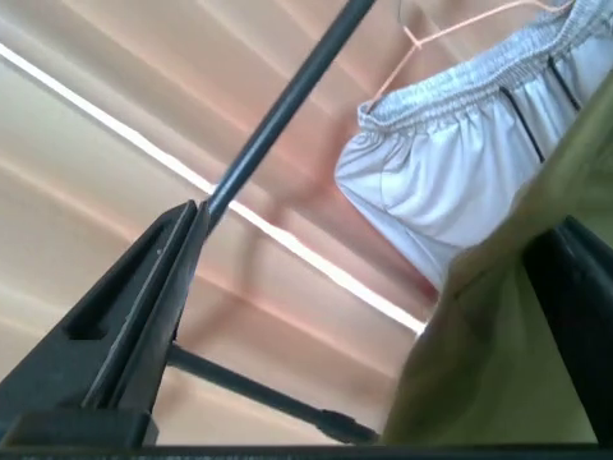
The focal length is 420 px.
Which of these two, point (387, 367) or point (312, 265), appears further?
point (387, 367)

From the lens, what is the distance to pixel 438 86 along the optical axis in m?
0.51

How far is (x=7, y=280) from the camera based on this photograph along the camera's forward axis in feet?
1.61

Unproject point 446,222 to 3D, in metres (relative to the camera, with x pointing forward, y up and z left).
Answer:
(0.630, 0.011, -0.212)

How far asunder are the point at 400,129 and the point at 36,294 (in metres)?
0.48

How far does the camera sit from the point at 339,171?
0.61 m

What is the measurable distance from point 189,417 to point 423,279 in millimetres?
456

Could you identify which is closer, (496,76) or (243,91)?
(496,76)

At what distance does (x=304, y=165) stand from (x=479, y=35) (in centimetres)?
37.6

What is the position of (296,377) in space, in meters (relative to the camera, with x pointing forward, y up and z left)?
(0.720, -0.252, 0.016)

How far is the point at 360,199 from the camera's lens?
0.64 m

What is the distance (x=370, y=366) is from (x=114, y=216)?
55.0cm

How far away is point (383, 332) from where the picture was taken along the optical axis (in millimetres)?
771

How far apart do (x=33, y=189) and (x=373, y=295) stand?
512 mm

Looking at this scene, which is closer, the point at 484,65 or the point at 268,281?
the point at 484,65

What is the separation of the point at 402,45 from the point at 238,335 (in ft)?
1.70

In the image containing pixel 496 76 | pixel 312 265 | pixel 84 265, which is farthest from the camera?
pixel 312 265

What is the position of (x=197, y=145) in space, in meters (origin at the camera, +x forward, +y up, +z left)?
(0.547, 0.109, 0.139)

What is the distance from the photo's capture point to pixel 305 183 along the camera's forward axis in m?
0.65

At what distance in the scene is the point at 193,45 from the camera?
0.54 meters

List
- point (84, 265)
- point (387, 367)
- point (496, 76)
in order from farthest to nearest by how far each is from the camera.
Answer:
1. point (387, 367)
2. point (84, 265)
3. point (496, 76)

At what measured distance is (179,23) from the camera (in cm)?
52.3

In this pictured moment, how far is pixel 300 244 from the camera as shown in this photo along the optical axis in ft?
2.08
